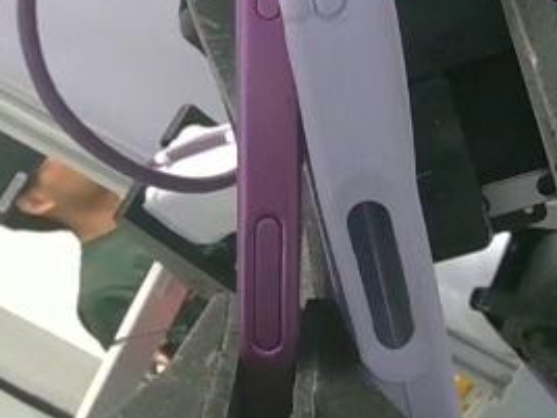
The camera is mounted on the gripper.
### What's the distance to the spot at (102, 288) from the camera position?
1515 millimeters

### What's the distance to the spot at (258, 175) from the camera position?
108 millimeters

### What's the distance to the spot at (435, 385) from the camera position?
113 millimeters

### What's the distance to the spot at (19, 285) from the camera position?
3380 millimeters

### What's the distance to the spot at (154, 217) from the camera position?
579 millimeters

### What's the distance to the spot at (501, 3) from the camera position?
235 millimeters

